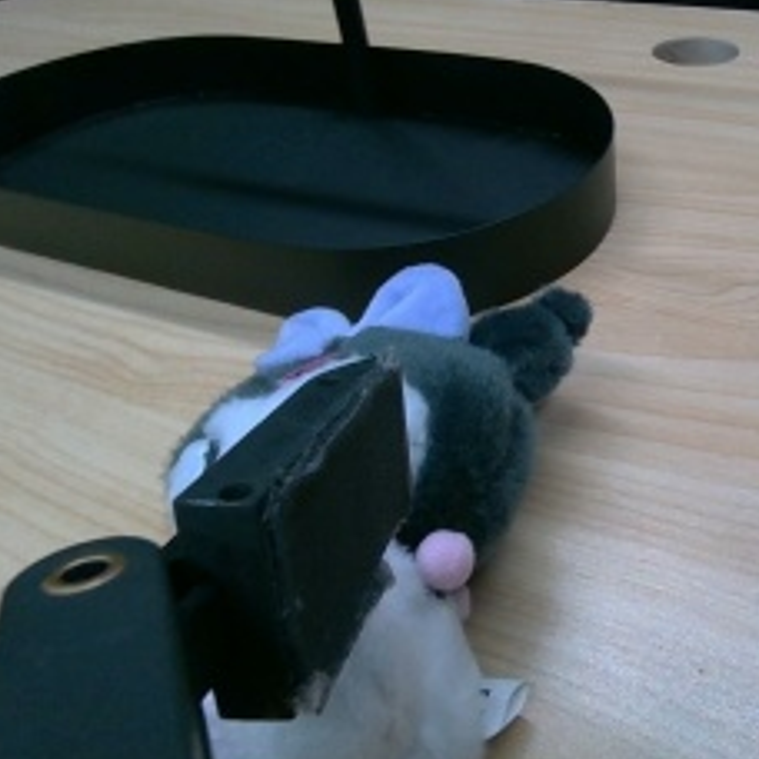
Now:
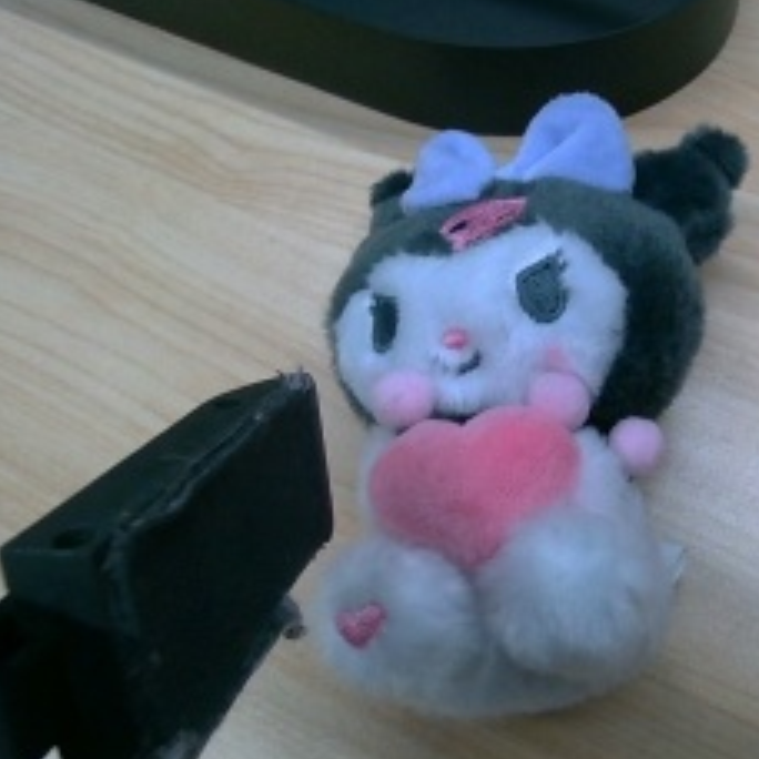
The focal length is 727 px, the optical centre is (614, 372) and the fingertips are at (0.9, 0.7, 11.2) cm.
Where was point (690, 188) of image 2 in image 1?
[524, 332]
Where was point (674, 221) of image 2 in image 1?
[501, 358]
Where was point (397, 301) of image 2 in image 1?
[222, 440]
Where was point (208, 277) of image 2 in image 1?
[97, 467]
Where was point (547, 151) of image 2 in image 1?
[386, 310]
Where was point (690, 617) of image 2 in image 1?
out of view
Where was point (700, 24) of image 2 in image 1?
[568, 219]
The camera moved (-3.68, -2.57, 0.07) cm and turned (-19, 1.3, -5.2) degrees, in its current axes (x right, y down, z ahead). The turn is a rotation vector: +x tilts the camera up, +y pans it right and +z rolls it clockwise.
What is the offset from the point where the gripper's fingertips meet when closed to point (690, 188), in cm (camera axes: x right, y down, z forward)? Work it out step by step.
Same point in image 1: (524, 332)
Lens distortion: small
Without the rotation = (524, 332) rotated by (19, -1.3, 5.2) degrees = (515, 66)
Shift in x = 515 - 690 = -175 px
Pixels from centre = 515 - 614 = -99 px
Depth = (focal length * move right - pixels from centre * move ahead) / shift = (727 * (-3.68) - (-99) * 0.07) / (-175) = (-2675.36 - (-6.93)) / (-175) = -2668.43 / (-175) = 15.2 cm
Right of the camera = (x - centre x) * depth / focal length = (690 - 614) * 15.2 / 727 = 1.6 cm
Down from the camera = (y - centre y) * depth / focal length = (188 - 372) * 15.2 / 727 = -3.8 cm
Offset = (right, down, depth) - fingertips = (1.6, -3.8, 15.2) - (0.9, 0.7, 11.2) = (0.7, -4.5, 4.0) cm
Would the fingertips close on that exact spot? no
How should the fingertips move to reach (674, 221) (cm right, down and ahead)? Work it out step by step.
Same point in image 1: (501, 358)
Lens distortion: small
Without the rotation = (501, 358) rotated by (19, -1.3, 5.2) degrees = (489, 94)
Shift in x = 489 - 674 = -185 px
Pixels from centre = 489 - 614 = -125 px
Depth = (focal length * move right - pixels from centre * move ahead) / shift = (727 * (-3.68) - (-125) * 0.07) / (-185) = (-2675.36 - (-8.75)) / (-185) = -2666.61 / (-185) = 14.4 cm
Right of the camera = (x - centre x) * depth / focal length = (674 - 614) * 14.4 / 727 = 1.2 cm
Down from the camera = (y - centre y) * depth / focal length = (221 - 372) * 14.4 / 727 = -3.0 cm
Offset = (right, down, depth) - fingertips = (1.2, -3.0, 14.4) - (0.9, 0.7, 11.2) = (0.3, -3.7, 3.2) cm
Would the fingertips close on that exact spot? no
